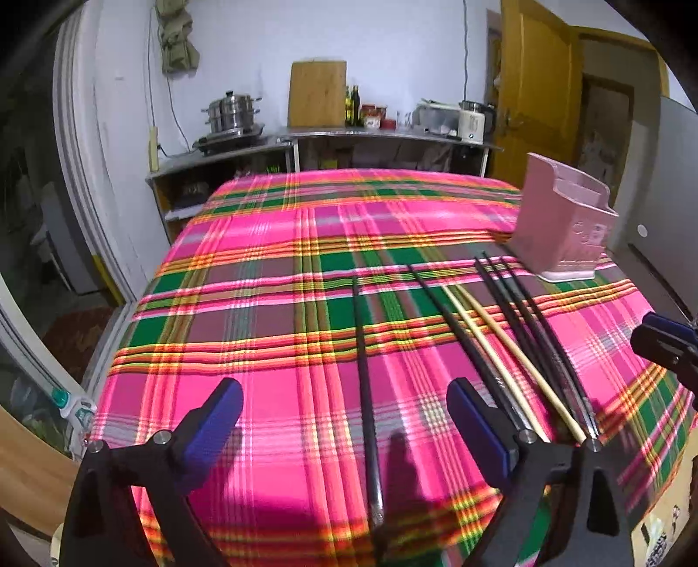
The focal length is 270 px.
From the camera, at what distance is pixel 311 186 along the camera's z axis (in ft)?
1.57

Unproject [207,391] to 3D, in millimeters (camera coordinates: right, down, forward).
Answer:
(-101, 63, 169)

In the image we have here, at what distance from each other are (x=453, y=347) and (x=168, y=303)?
0.899 ft

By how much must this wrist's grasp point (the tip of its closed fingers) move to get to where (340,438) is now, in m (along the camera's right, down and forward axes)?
(-0.003, 0.047, 0.020)

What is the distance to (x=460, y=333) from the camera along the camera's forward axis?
8.22 inches

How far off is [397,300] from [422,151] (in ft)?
5.19

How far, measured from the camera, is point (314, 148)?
132.3 cm

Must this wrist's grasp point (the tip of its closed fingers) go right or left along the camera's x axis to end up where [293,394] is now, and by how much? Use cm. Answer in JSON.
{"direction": "left", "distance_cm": 3.5}

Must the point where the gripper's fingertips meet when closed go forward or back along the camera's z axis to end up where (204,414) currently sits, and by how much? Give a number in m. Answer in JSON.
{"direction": "back", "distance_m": 0.050}

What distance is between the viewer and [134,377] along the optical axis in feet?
0.55

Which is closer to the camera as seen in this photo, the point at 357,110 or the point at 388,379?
the point at 388,379

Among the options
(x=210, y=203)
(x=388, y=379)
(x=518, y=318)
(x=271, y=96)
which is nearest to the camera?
(x=388, y=379)

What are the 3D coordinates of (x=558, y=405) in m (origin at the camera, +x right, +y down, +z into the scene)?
(0.161, 0.076, 0.145)

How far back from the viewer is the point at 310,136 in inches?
40.24

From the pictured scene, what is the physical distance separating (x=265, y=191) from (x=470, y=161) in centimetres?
145.6

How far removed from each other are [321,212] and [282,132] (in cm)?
110.5

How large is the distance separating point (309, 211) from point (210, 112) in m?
1.16

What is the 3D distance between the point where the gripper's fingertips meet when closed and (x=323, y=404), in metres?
0.05

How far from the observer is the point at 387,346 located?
0.20 m

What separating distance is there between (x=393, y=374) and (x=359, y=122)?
1.59 metres

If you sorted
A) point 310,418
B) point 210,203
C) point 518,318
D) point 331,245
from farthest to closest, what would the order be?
1. point 210,203
2. point 331,245
3. point 518,318
4. point 310,418

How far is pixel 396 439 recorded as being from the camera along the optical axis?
0.490 ft

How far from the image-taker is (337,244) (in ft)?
1.01

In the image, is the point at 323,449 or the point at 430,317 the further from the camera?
the point at 430,317

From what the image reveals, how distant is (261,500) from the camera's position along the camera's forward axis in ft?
0.39

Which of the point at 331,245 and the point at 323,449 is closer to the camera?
the point at 323,449

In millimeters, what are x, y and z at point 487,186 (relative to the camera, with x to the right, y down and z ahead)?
(352, -296, 554)
